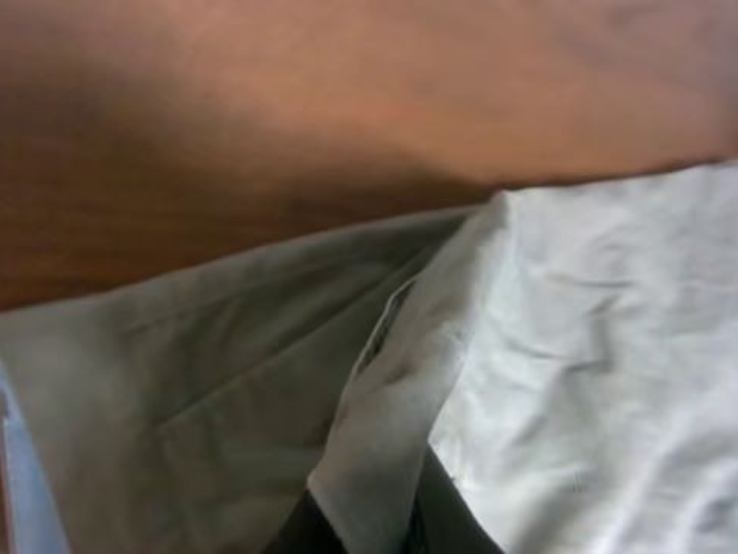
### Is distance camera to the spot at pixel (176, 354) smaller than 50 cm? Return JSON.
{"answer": true}

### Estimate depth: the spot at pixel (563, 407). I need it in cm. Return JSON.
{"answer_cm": 28.6}

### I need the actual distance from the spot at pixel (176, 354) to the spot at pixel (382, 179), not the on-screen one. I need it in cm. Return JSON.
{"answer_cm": 13.9}

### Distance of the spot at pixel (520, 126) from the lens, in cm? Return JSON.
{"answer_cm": 33.5}

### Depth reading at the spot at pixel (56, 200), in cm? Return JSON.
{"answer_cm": 20.1}

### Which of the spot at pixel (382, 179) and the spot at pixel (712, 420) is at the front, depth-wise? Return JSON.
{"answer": "spot at pixel (382, 179)"}

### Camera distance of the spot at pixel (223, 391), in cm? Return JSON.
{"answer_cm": 20.9}

